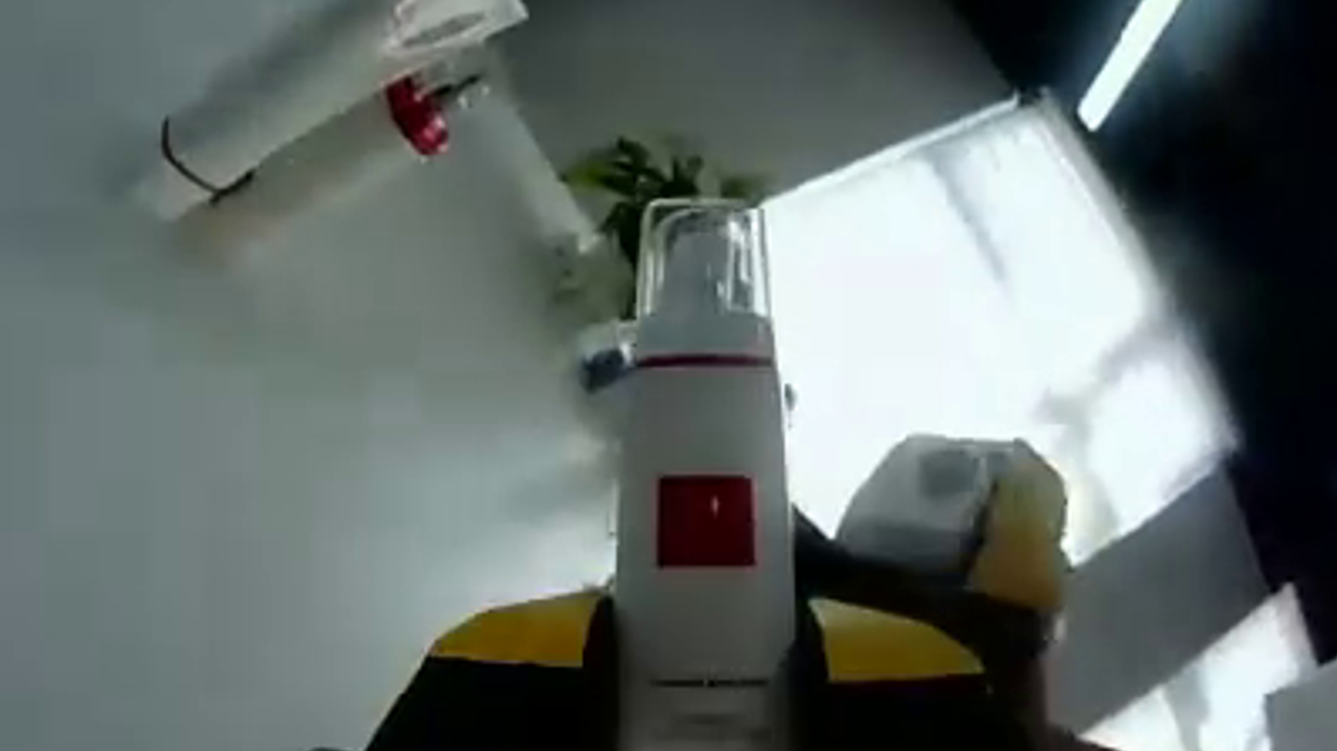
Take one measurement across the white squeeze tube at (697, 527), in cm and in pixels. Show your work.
Real size ≈ 2.7 cm
Edges: (617, 527), (789, 527)
Apparent size = 789 - 617 = 172 px
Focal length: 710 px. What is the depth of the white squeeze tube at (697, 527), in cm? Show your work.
Depth = focal length × real size / apparent size = 710 × 2.7 / 172 = 11.1 cm
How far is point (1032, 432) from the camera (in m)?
2.40
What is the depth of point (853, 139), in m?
2.68
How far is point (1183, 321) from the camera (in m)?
2.49
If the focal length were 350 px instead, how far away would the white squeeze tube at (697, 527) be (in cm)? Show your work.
Depth = focal length × real size / apparent size = 350 × 2.7 / 172 = 5.5 cm
